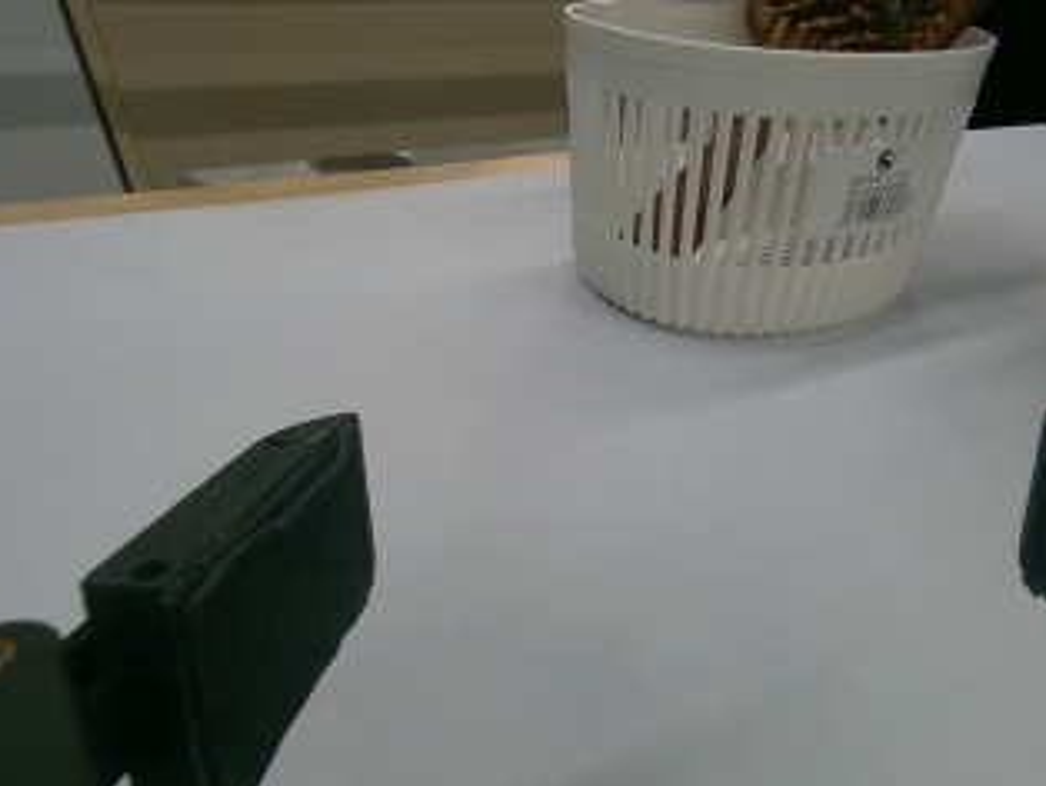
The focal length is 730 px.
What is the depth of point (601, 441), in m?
0.220
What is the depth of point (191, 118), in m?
1.206
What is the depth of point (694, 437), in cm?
22.5
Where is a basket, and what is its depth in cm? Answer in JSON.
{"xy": [767, 184], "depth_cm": 23.4}
